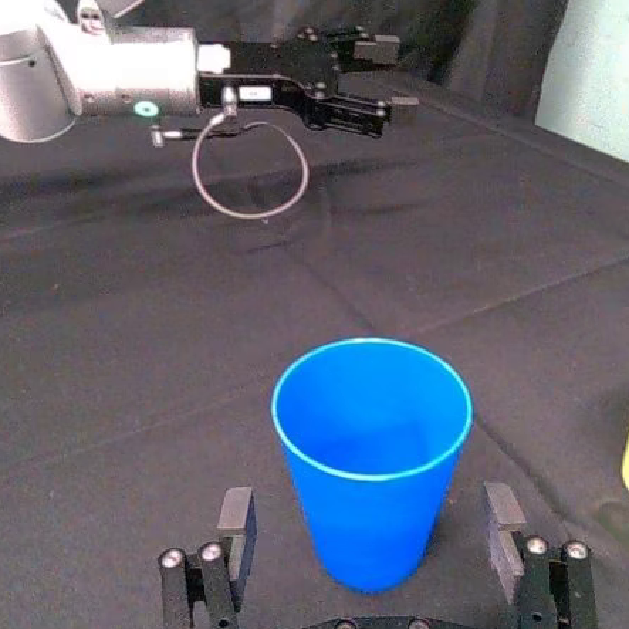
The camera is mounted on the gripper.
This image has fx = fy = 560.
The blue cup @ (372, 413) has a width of six centimetres.
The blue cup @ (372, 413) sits twenty-two centimetres from the camera.
